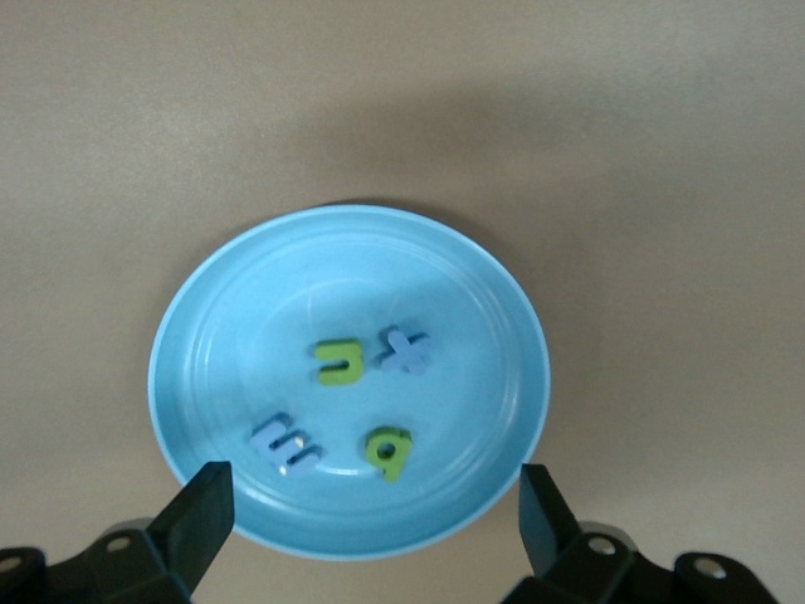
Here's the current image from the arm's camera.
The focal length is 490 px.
Which word should go in the gap of 'in real life, the blue plate at (315, 276) is ___ than the small green lower-case letter at (390, 443)', smaller or bigger?
A. smaller
B. bigger
-> B.
Is it false that the blue plate at (315, 276) is bigger than the small green lower-case letter at (390, 443) in real life?
A. no
B. yes
-> A.
